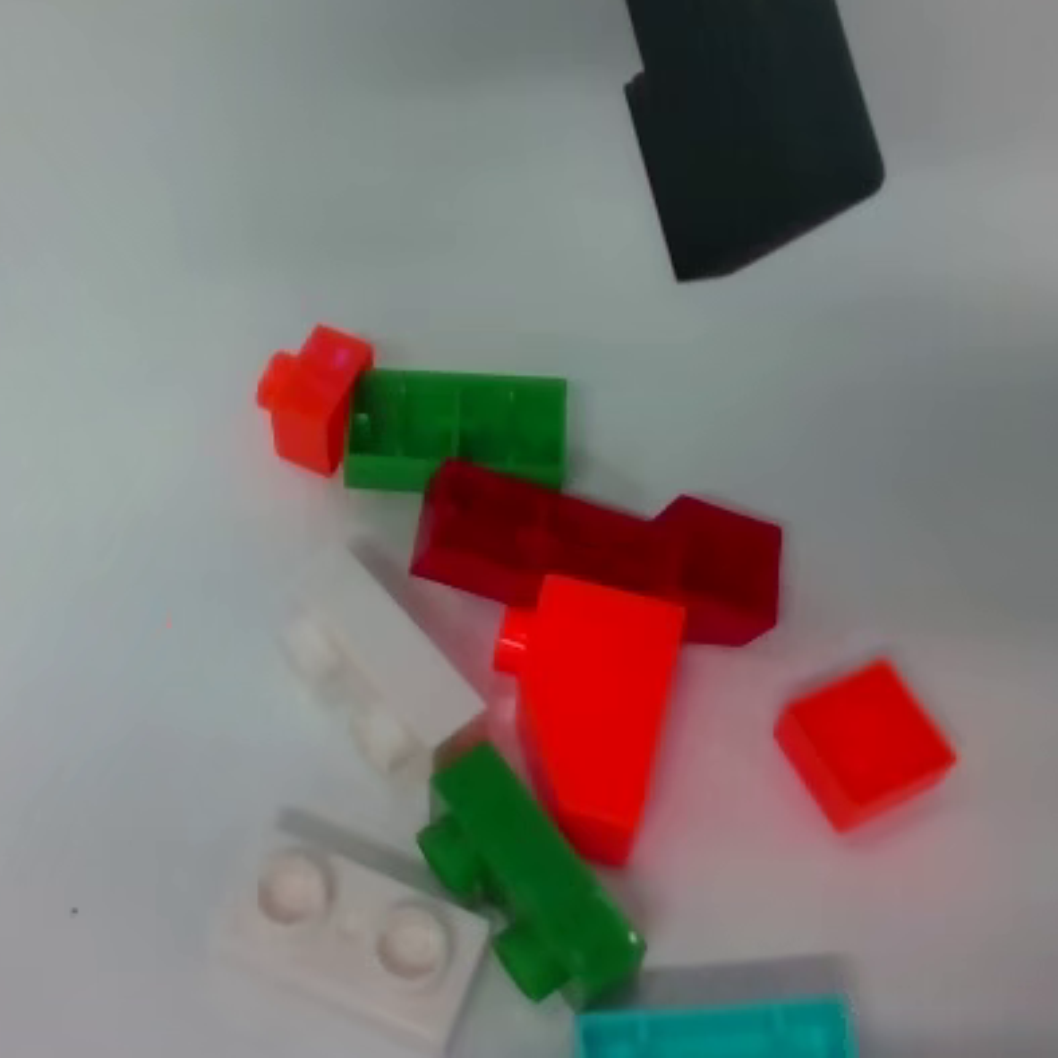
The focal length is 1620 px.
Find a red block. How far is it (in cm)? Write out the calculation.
Pixel: (860, 737)
Edges: (803, 781), (919, 708)
Size in the image = sqrt((919 - 803)^2 + (781 - 708)^2) = 137 px
Physical size ≈ 1.7 cm
Distance = focal length * physical size / size in the image = 1620 * 1.7 / 137 = 20.1 cm
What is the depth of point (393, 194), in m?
0.27
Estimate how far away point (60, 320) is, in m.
0.26
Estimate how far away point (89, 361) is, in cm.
25.4
